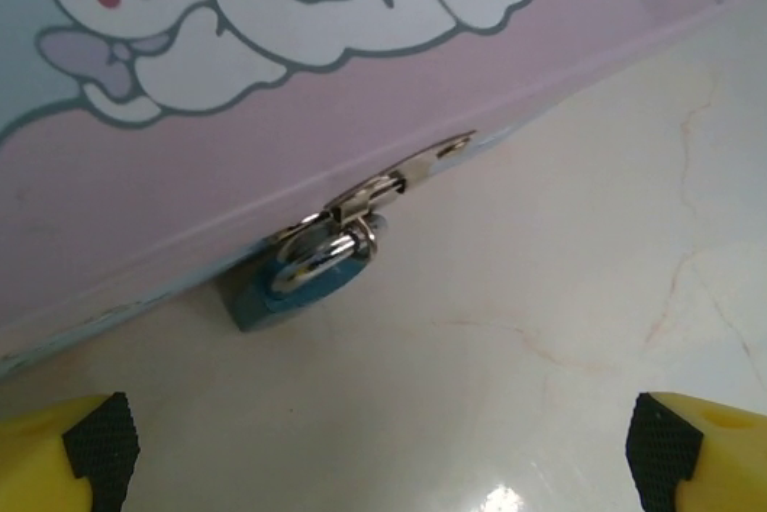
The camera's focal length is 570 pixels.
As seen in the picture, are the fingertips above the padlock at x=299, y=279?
No.

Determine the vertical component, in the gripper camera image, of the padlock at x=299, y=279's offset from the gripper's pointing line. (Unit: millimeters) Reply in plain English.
The vertical component of the padlock at x=299, y=279's offset from the gripper axis, in the wrist image, is 23 mm up.

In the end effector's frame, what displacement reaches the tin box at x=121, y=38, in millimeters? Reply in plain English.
In the tool frame, the tin box at x=121, y=38 is offset from the fingertips by 23 mm left, 64 mm up and 19 mm back.

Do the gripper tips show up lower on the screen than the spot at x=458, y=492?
No.

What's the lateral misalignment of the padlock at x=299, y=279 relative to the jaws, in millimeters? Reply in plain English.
Compared with the fingertips, the padlock at x=299, y=279 sits off to the side by 13 mm left.

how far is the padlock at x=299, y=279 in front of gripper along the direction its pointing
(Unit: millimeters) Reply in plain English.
Along the tool axis, the padlock at x=299, y=279 sits beyond the tool tip by 8 mm.

